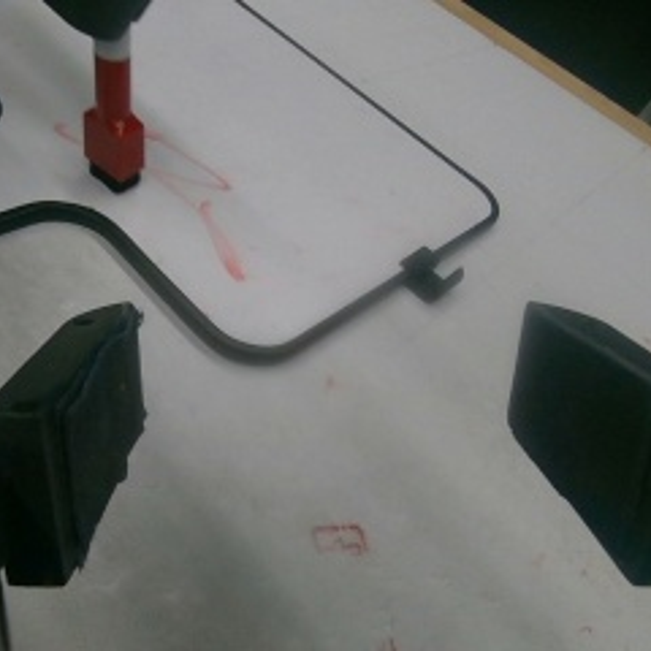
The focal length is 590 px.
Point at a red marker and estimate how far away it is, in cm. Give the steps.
Pixel: (112, 142)
Edges: (88, 112), (131, 112)
Span in the image = 131 - 88 = 43 px
Actual span ≈ 1.3 cm
Depth = focal length · actual span / span in the image = 590 · 1.3 / 43 = 17.8 cm
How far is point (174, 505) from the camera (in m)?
0.137
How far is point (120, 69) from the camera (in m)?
0.157
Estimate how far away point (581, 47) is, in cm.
150.2
